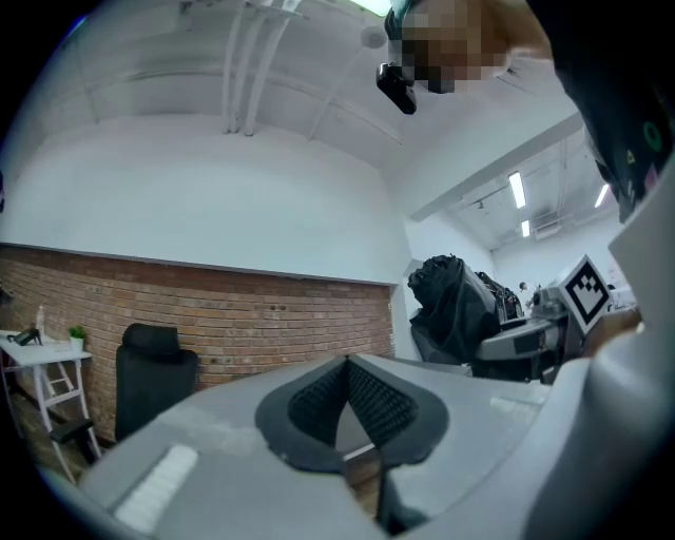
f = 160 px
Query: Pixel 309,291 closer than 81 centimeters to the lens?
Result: No
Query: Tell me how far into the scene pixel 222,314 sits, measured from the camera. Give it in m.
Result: 0.883 meters
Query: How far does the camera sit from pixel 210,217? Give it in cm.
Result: 83.0 centimeters
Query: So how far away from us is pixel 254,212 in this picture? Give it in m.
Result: 0.982 meters
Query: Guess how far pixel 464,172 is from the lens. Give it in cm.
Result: 99.8 centimeters
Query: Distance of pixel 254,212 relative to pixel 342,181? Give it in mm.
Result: 933 millimeters
